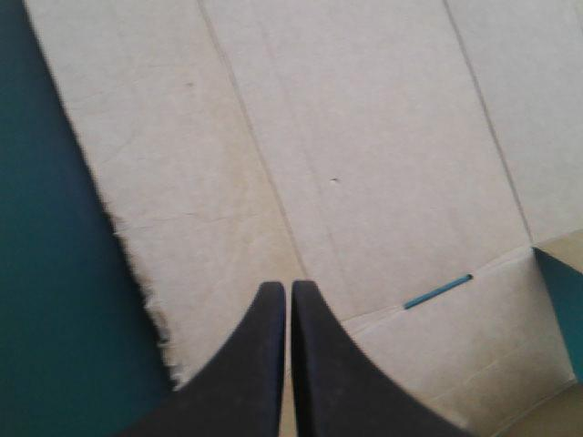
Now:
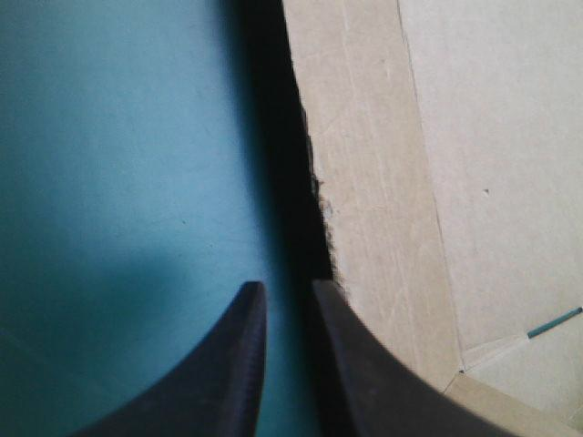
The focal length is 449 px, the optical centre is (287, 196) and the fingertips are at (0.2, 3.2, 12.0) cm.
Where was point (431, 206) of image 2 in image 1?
[270, 202]
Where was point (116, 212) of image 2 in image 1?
out of view
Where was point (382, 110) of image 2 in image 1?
[189, 128]
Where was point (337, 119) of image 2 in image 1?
[127, 146]
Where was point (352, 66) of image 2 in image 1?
[146, 96]
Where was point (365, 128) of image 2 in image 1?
[166, 148]
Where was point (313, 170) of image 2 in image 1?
[98, 194]
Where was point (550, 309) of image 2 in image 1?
[429, 280]
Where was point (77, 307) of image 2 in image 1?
out of view
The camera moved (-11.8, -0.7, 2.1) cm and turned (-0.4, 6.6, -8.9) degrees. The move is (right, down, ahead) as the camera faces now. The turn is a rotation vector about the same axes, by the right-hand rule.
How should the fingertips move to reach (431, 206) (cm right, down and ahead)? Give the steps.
In image 1: (270, 202)
Lens distortion: small
Corrected for the turn = (270, 202) rotated by (0.4, -6.6, 8.9) degrees = (217, 192)
Parallax in x = 217 - 431 = -214 px
Pixels from centre = 217 - 287 = -70 px
Depth = (focal length * move right - pixels from centre * move ahead) / parallax = (449 * (-11.8) - (-70) * 2.1) / (-214) = (-5298.2 - (-147)) / (-214) = -5151.2 / (-214) = 24.1 cm
Right of the camera = (x - centre x) * depth / focal length = (431 - 287) * 24.1 / 449 = 7.7 cm
Down from the camera = (y - centre y) * depth / focal length = (206 - 196) * 24.1 / 449 = 0.5 cm
Offset = (right, down, depth) - fingertips = (7.7, 0.5, 24.1) - (0.2, 3.2, 12.0) = (7.5, -2.7, 12.1) cm
Between the fingers? no
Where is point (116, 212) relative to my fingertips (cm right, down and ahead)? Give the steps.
In image 1: out of view, so can't triangulate
Depth by eye ~ 17.1 cm
Right of the camera = (x - centre x) * depth / focal length = (116 - 287) * 17.1 / 449 = -6.5 cm
Down from the camera = (y - centre y) * depth / focal length = (212 - 196) * 17.1 / 449 = 0.6 cm
Offset = (right, down, depth) - fingertips = (-6.5, 0.6, 17.1) - (0.2, 3.2, 12.0) = (-6.7, -2.6, 5.1) cm
Between the fingers? no
